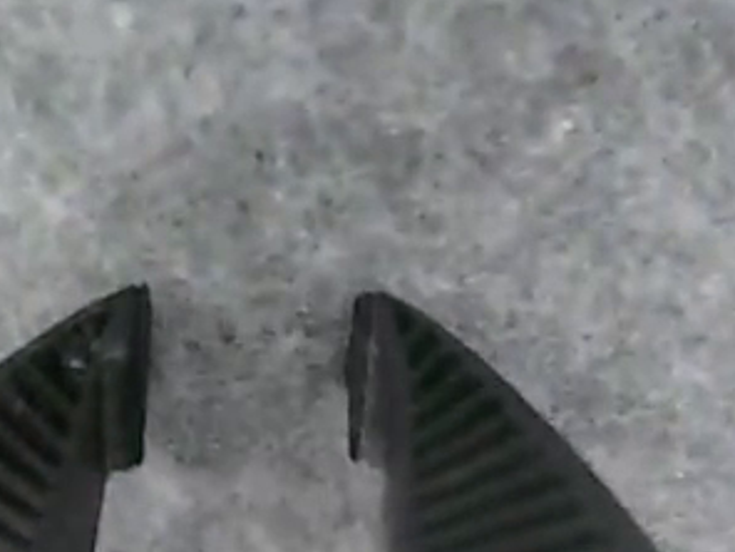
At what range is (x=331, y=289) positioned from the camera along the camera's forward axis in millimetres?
126

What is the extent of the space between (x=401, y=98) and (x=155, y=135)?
0.027 metres

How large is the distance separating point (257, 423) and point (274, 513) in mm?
12

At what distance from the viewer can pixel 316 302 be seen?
0.126 metres

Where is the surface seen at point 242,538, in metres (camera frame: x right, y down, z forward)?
(-0.015, 0.030, 0.134)

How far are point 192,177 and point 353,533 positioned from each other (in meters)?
0.047

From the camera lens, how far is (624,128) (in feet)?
0.413

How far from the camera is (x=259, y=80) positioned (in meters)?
0.117

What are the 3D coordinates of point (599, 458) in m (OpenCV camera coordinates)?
(0.027, 0.021, 0.139)

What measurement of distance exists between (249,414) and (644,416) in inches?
1.80

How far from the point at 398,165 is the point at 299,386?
0.090 ft

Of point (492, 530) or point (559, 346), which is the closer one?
point (492, 530)

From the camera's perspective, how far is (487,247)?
0.419ft

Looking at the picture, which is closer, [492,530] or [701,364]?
[492,530]

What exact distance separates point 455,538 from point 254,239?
4.1 centimetres

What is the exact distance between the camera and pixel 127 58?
0.113 m

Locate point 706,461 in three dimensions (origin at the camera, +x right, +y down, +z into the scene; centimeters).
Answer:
(3.9, 2.1, 14.1)

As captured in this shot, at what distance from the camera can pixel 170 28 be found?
0.113 m

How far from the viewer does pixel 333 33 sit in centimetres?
11.6

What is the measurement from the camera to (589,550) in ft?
0.313
